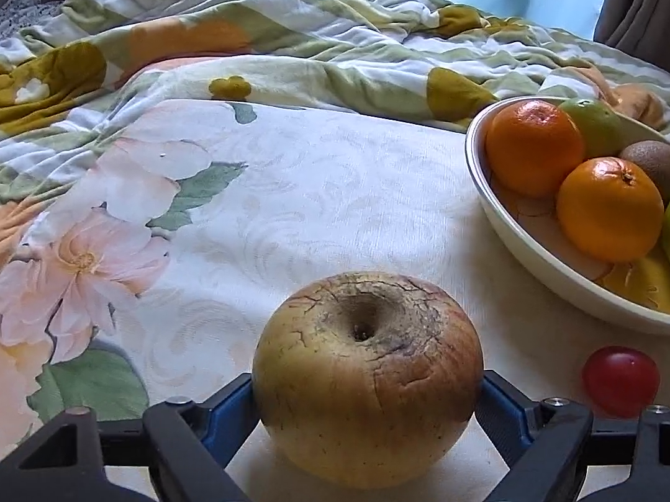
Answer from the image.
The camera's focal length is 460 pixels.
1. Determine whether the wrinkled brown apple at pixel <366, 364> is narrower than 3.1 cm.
no
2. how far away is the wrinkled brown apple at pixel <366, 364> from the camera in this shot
Approximately 11.1 cm.
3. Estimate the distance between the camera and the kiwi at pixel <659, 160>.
The depth is 23.0 cm.
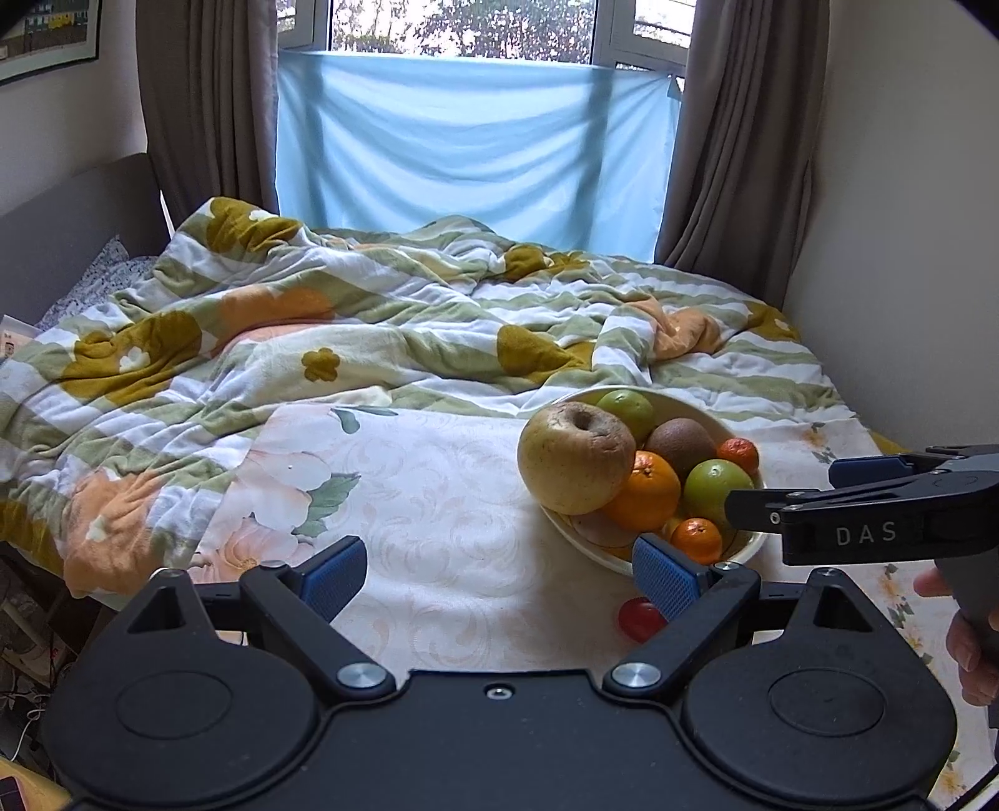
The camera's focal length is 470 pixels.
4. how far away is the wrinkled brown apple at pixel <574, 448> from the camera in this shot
Approximately 25.1 cm.
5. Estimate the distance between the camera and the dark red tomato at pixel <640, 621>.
The depth is 25.0 cm.
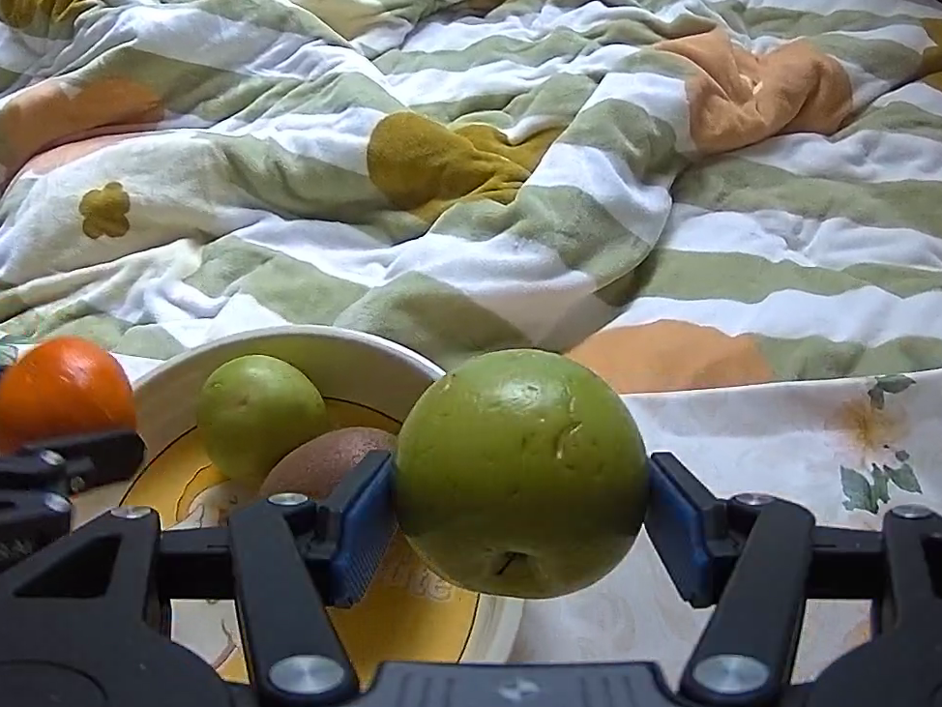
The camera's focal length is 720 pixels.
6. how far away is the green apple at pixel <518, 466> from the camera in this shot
Approximately 11.5 cm.
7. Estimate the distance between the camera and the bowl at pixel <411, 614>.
The depth is 23.2 cm.
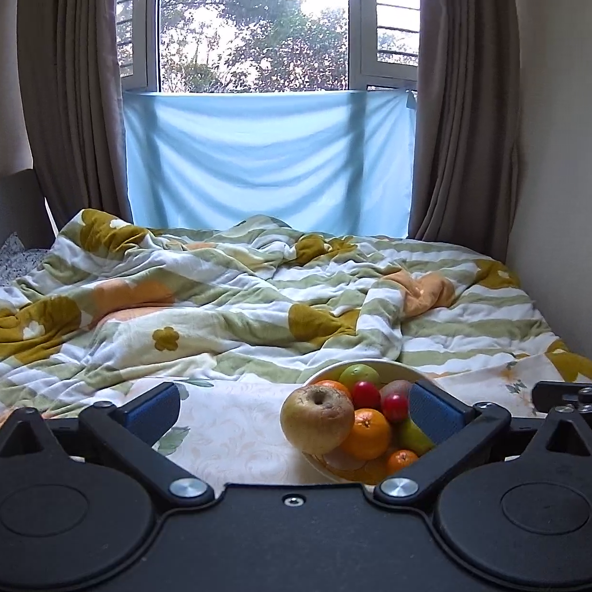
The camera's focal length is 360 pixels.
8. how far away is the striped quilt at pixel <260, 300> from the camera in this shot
Approximately 90.3 cm.
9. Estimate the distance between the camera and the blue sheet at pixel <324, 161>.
The depth is 144.2 cm.
